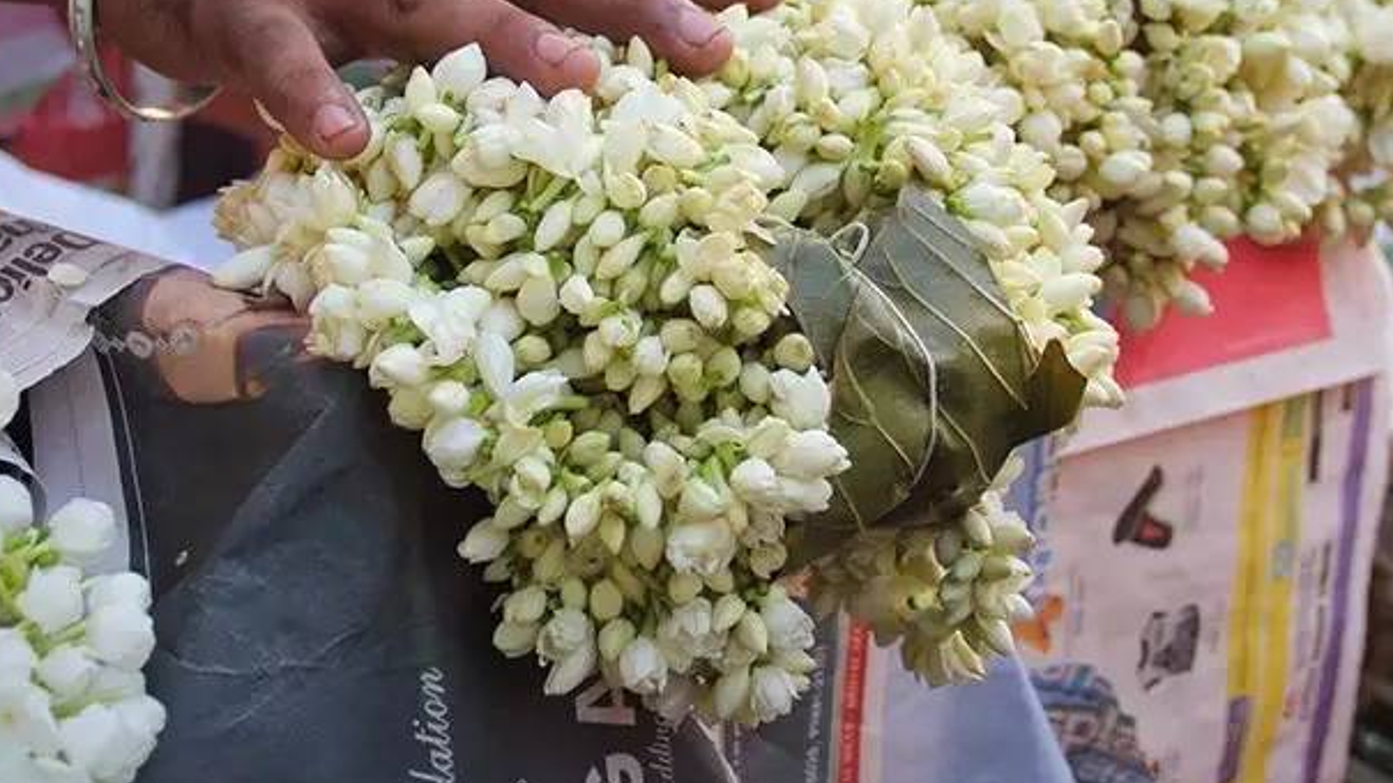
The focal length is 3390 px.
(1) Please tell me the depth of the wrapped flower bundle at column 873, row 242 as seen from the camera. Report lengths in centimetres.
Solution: 85.2
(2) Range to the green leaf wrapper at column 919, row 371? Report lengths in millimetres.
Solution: 828
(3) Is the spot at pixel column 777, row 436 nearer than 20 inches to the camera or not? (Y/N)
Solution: N
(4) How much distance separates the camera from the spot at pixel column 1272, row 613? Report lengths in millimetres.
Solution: 1171
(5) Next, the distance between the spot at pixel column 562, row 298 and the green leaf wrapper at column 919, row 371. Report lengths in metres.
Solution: 0.092
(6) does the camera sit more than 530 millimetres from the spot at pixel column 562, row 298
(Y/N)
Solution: Y
